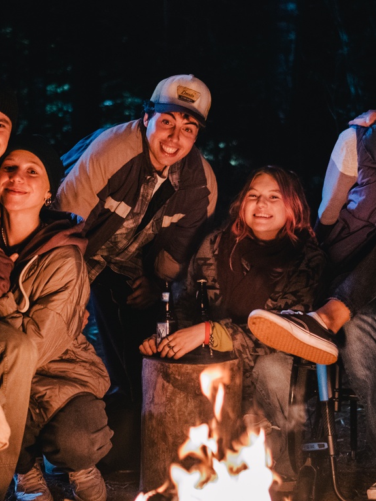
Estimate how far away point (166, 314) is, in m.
4.301
